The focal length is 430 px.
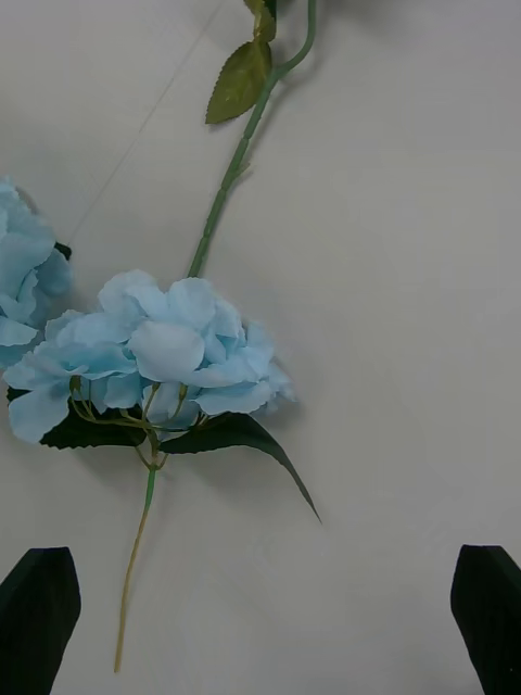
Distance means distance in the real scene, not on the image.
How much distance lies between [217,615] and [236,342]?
0.648 ft

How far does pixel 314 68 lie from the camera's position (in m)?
0.260

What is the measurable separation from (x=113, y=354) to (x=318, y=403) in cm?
12.7

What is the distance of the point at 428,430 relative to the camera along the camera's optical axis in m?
0.252

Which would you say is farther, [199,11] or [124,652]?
[124,652]

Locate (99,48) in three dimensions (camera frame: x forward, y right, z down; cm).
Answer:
(30.0, -11.1, -21.4)

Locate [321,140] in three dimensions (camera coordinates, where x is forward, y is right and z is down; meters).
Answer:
(0.261, 0.041, -0.128)

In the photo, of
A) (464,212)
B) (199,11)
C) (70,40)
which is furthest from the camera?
(70,40)

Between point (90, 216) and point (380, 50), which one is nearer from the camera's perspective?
point (380, 50)

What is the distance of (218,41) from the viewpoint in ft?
0.905

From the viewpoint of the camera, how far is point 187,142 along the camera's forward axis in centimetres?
28.5

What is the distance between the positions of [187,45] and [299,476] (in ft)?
0.961

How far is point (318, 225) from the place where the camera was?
0.264 m

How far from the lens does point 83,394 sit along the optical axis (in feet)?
0.797

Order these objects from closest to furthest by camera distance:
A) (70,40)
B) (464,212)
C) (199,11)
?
1. (464,212)
2. (199,11)
3. (70,40)

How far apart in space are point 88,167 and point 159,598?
31.7cm

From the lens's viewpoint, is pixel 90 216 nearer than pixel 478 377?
No

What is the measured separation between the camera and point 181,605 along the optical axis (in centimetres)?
30.3

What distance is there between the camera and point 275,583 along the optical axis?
0.927ft

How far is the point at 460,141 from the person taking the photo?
9.45 inches

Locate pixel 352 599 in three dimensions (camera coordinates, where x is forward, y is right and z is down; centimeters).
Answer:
(26.9, 6.2, 16.0)

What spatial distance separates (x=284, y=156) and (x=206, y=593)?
0.298 meters

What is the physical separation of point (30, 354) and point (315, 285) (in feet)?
0.609
